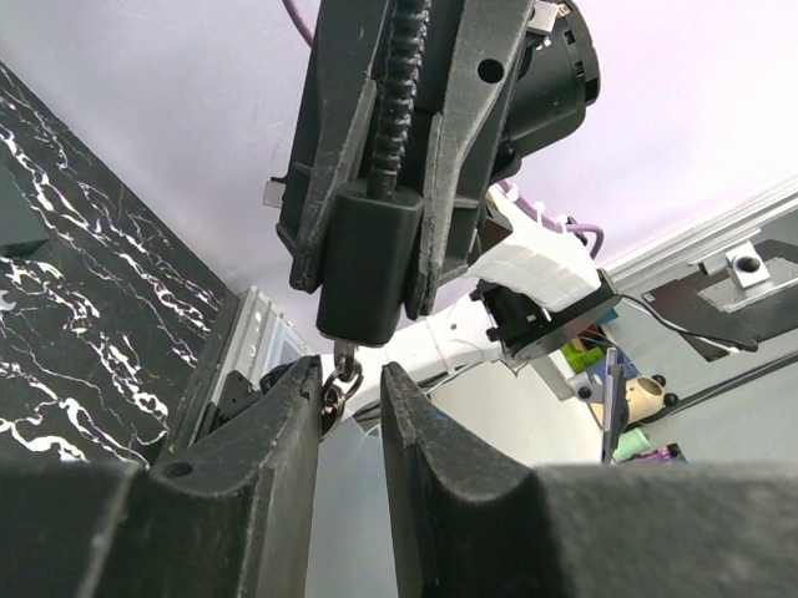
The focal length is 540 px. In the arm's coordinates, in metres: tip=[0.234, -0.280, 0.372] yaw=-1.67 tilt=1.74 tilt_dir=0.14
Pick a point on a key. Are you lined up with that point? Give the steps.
Key: at (342, 365)
Going straight down, the gripper lands: left of the image
Gap right in the image ~ -0.009 m, after correcting for the viewing angle (in raw pixels, the point is right of the landing spot)
Gap up in the image ~ -0.010 m
Image right, in the arm's axes = (cos(yaw), sin(yaw)) = (cos(-1.67), sin(-1.67)) = (-0.099, -0.995)
Image up, in the arm's axes = (-sin(yaw), cos(yaw)) = (0.995, -0.099)
Move = gap right * image right + gap up * image up = -0.009 * (-0.099, -0.995) + (-0.010) * (0.995, -0.099) = (-0.009, 0.010) m
Target = tip + move = (0.234, -0.280) + (-0.009, 0.010) = (0.225, -0.270) m
Length of the move = sqrt((-0.009)**2 + 0.010**2) = 0.013 m
Lined up (within 0.02 m)? 0.013 < 0.02, so yes
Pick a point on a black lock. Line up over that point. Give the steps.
Black lock: at (374, 268)
Going straight down, the gripper lands: left of the image
Gap right in the image ~ -0.029 m, after correcting for the viewing angle (in raw pixels, the point is right of the landing spot)
Gap up in the image ~ -0.015 m
Image right, in the arm's axes = (cos(yaw), sin(yaw)) = (cos(-1.67), sin(-1.67)) = (-0.099, -0.995)
Image up, in the arm's axes = (-sin(yaw), cos(yaw)) = (0.995, -0.099)
Move = gap right * image right + gap up * image up = -0.029 * (-0.099, -0.995) + (-0.015) * (0.995, -0.099) = (-0.012, 0.030) m
Target = tip + move = (0.234, -0.280) + (-0.012, 0.030) = (0.222, -0.250) m
Length of the move = sqrt((-0.012)**2 + 0.030**2) = 0.032 m
Lined up before moving (within 0.02 m)? 0.032 >= 0.02, so no
